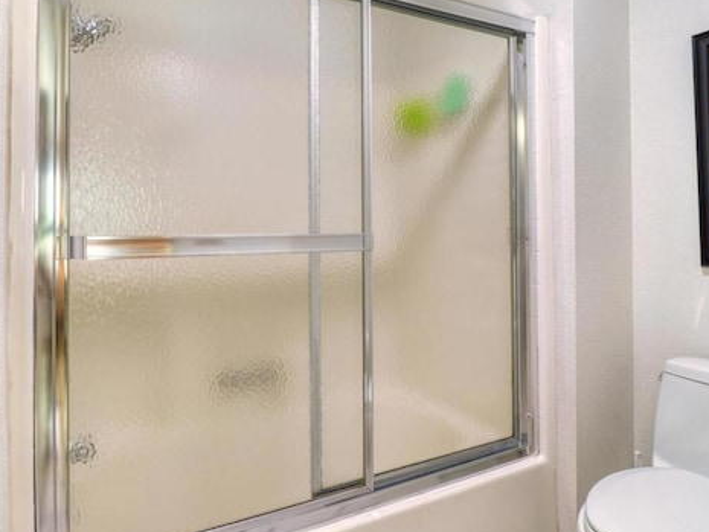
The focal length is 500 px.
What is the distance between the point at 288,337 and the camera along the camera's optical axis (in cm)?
140

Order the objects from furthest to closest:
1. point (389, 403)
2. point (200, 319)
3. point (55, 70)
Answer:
point (389, 403)
point (200, 319)
point (55, 70)

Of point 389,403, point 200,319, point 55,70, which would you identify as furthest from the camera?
point 389,403

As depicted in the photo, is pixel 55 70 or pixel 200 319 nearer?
pixel 55 70

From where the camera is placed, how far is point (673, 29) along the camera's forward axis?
5.20 ft

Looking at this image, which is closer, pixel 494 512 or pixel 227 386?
pixel 227 386

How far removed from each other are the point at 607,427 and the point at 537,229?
0.72 metres

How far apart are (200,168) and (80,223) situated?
0.30 meters

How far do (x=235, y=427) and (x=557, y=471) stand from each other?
1.09 meters

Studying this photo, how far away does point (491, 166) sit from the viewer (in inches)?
67.7

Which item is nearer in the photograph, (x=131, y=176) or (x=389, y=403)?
(x=131, y=176)

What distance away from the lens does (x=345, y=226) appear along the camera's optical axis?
1.43 m

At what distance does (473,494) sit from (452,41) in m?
1.44

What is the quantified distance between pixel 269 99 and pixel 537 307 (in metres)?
1.11

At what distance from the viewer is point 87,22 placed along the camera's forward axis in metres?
1.12

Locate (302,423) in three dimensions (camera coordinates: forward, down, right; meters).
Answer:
(1.43, 0.43, -0.14)

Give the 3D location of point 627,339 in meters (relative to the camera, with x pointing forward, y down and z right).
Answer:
(1.74, 0.26, 0.96)

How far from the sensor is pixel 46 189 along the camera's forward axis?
42.1 inches

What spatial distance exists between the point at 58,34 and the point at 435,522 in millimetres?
1544

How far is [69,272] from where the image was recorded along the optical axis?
1.13 meters

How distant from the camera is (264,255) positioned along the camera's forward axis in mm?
1338

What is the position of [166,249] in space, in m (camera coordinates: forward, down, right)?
(1.19, -0.04, -0.43)

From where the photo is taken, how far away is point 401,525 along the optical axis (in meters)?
1.42
